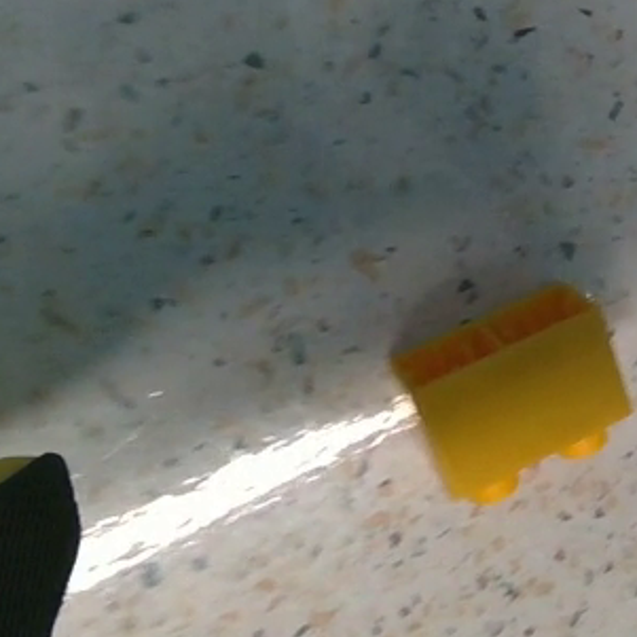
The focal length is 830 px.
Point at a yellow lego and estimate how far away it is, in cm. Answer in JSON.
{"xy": [513, 392], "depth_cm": 12.0}
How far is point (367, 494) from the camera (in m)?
0.133
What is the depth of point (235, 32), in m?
0.117
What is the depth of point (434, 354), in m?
0.128
